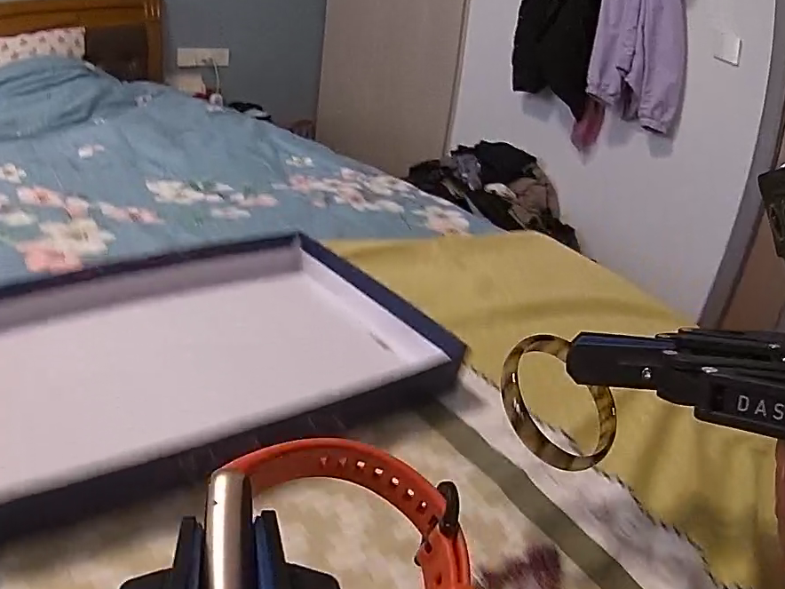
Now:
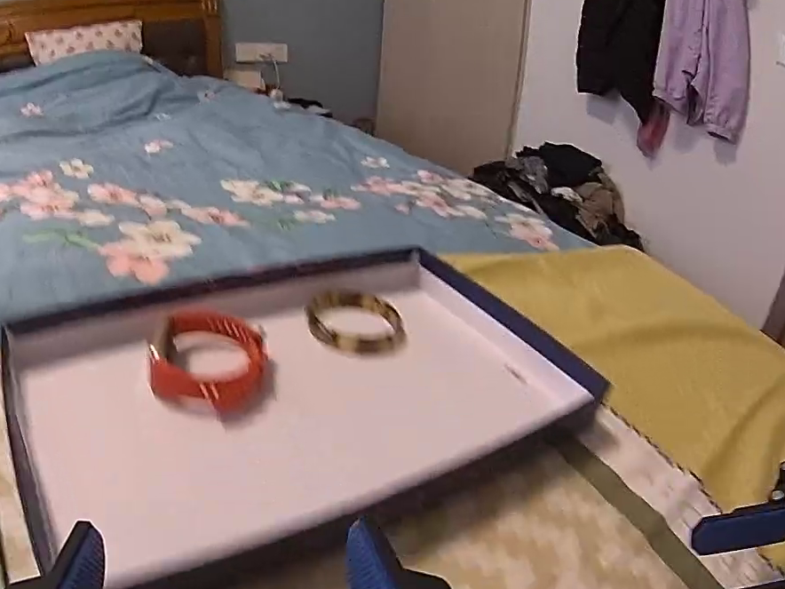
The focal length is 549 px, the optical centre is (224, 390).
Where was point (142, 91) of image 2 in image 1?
[82, 96]
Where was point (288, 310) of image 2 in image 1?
[174, 291]
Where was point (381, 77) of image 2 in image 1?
[321, 80]
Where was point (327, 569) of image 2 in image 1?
[168, 504]
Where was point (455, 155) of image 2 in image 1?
[391, 154]
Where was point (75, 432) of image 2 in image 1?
out of view
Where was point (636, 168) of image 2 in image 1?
[570, 163]
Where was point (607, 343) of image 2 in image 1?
[487, 316]
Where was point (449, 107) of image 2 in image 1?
[387, 108]
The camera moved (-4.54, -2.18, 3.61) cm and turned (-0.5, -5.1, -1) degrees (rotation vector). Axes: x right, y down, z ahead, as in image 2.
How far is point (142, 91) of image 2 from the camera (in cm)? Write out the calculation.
Same point in image 1: (82, 96)
Lens distortion: too large to triangulate
Depth ~ 157.8 cm
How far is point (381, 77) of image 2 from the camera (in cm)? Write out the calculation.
Same point in image 1: (321, 80)
Lens distortion: too large to triangulate
Depth ~ 237.6 cm
